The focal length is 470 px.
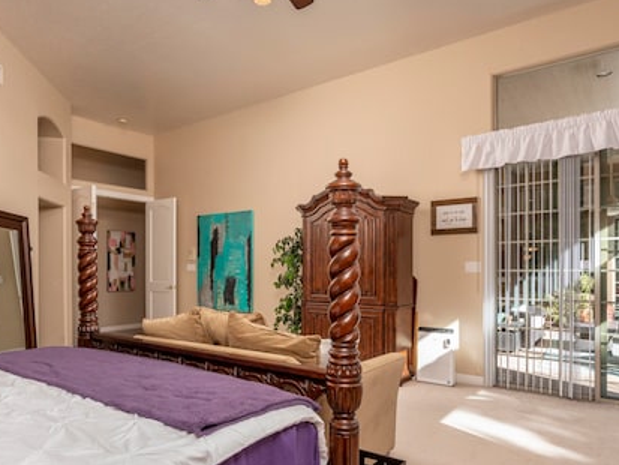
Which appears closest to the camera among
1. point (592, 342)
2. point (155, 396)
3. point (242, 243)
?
point (155, 396)

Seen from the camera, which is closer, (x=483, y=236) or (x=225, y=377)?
(x=225, y=377)

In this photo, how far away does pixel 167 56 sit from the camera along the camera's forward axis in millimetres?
4904

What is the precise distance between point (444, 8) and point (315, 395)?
3.65 metres

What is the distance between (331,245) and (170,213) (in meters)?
5.57

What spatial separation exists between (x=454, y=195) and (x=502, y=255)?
0.74 meters

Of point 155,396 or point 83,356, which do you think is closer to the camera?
point 155,396

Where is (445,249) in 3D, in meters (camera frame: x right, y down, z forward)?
(1.36, 0.18, 4.78)

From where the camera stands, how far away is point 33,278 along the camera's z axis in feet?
15.8

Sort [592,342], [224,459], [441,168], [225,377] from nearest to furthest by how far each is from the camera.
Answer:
1. [224,459]
2. [225,377]
3. [592,342]
4. [441,168]

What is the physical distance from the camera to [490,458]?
9.08 ft

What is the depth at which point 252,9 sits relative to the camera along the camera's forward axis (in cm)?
411

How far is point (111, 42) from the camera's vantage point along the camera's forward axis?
15.0 feet

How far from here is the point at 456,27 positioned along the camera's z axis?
455 cm

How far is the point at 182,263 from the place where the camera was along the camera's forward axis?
7076 mm

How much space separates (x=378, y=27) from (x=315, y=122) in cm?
153

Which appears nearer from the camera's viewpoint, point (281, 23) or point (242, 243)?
point (281, 23)

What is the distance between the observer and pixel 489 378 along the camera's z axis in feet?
14.5

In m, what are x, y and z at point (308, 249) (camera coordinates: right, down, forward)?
(-0.02, 0.20, 5.08)

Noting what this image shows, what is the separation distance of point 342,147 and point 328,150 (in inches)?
7.2

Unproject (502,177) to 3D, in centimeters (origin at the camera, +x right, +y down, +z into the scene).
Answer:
(183, -51, 459)

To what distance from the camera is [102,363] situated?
2099 millimetres

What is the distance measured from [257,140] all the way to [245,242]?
137 centimetres
